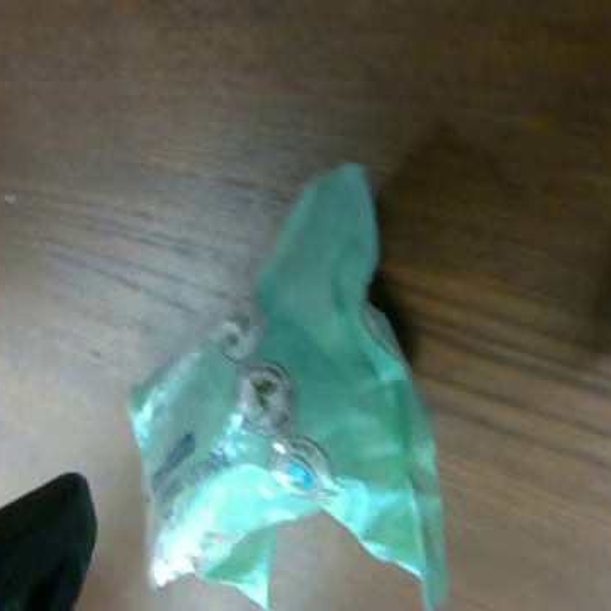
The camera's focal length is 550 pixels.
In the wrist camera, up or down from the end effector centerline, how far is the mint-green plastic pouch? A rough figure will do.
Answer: 1 cm up
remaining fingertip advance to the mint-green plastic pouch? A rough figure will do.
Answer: 1 cm
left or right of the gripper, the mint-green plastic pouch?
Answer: Left
